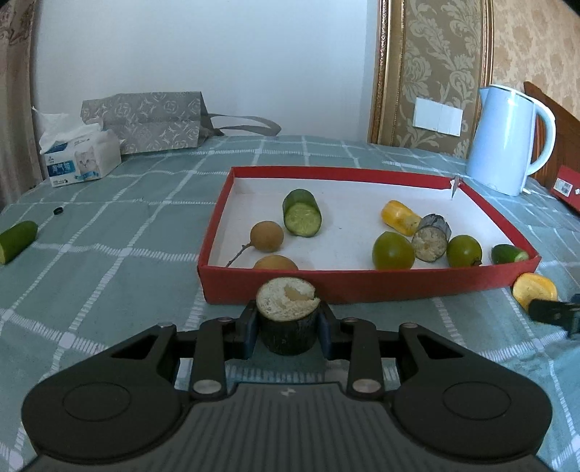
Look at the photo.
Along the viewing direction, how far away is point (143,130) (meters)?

Approx. 0.456 meters.

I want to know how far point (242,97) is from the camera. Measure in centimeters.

Approx. 70.5 centimeters.

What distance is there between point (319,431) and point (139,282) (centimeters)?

Approx. 18.8 centimeters.

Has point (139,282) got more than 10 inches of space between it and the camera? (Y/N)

N.

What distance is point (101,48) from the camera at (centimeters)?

Approx. 55.6 centimeters.

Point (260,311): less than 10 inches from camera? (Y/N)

Y.

